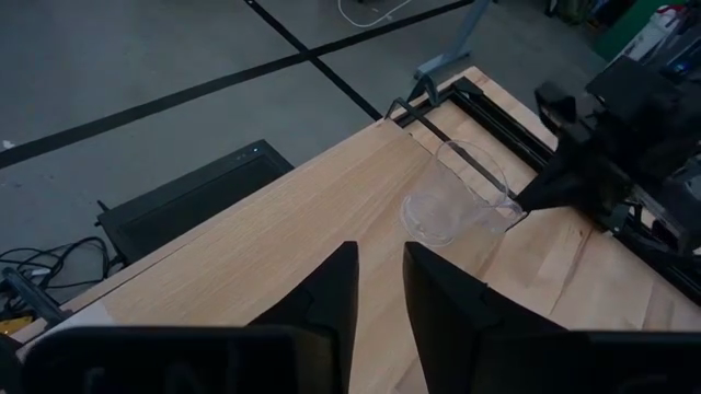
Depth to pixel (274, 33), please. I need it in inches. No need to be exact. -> roughly 88 in
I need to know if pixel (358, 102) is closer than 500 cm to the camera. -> yes
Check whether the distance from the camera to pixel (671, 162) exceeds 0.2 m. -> yes
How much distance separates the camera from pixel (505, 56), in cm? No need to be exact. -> roughly 291 cm
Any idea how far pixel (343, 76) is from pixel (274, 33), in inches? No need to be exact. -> roughly 21 in
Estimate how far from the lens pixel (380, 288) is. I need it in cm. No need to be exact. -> roughly 32 cm
